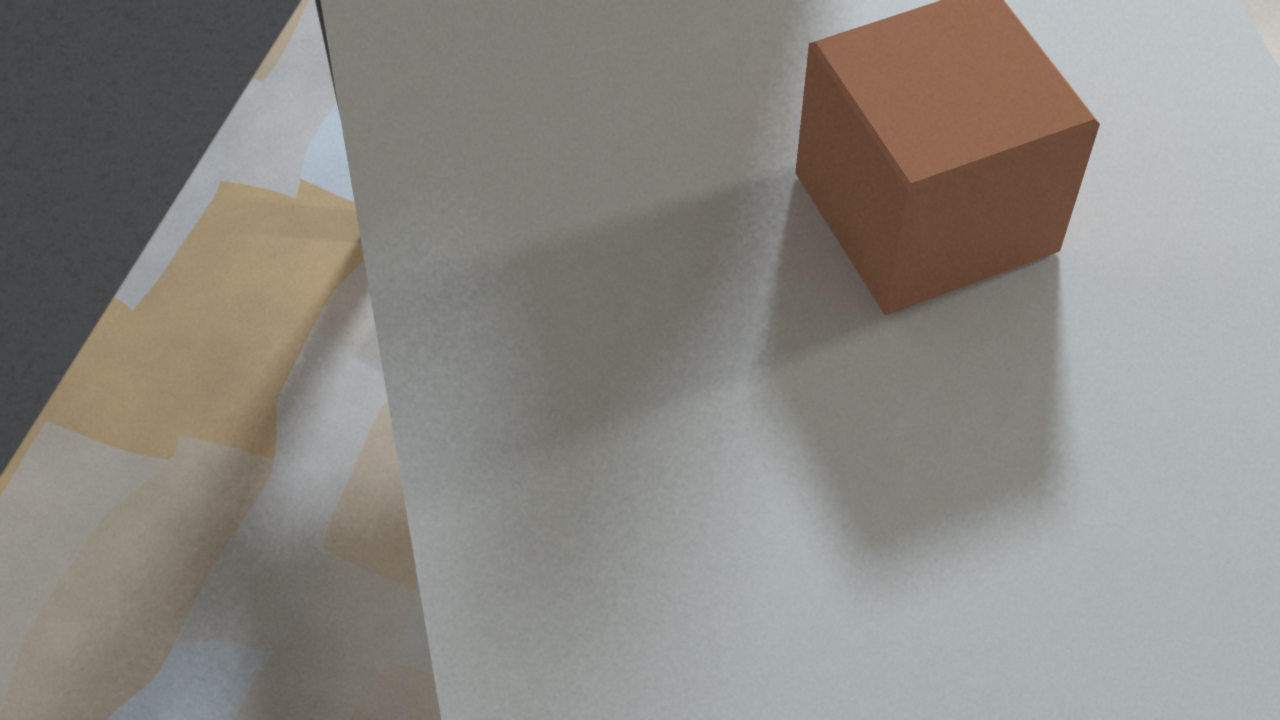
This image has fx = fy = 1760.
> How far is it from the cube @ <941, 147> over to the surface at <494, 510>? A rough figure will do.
0.11 m.
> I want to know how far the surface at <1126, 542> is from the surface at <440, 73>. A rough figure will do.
0.18 m.
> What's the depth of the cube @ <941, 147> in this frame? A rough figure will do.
0.32 m.
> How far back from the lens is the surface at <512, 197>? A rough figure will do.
0.36 m.
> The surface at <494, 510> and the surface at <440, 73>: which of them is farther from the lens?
The surface at <440, 73>.
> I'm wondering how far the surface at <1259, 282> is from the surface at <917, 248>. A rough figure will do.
0.07 m.
